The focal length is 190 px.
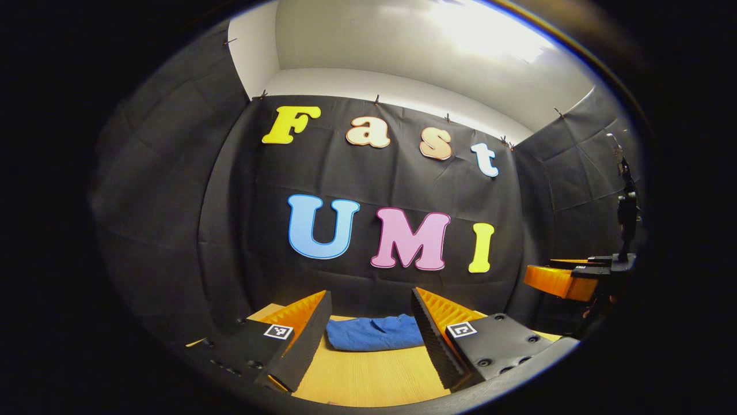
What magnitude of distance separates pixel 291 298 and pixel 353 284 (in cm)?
32.9

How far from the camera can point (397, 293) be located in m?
0.778

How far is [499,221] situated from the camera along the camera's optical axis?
33.50 inches

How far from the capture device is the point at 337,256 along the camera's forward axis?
2.634ft

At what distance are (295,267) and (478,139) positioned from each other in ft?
4.500

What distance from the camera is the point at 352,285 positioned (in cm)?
78.6

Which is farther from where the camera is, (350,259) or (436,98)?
(436,98)

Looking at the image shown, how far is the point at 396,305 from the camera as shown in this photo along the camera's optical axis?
765mm

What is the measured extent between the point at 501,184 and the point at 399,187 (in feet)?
2.159

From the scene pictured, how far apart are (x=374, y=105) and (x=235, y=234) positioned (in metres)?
1.192

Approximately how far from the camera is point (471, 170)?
2.964 feet

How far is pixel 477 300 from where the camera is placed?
0.772 m

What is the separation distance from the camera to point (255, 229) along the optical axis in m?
0.800

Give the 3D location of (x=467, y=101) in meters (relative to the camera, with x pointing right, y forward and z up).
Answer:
(0.898, 1.193, 1.155)

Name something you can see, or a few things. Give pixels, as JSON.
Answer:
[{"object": "blue garment", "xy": [374, 332]}, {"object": "wooden table", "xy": [368, 377]}, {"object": "dark stand", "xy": [626, 218]}]

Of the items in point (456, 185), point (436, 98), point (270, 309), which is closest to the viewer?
point (270, 309)

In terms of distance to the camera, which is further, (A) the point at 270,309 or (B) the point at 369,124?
(B) the point at 369,124

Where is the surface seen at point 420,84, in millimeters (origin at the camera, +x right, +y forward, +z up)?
(459, 1198, 1299)
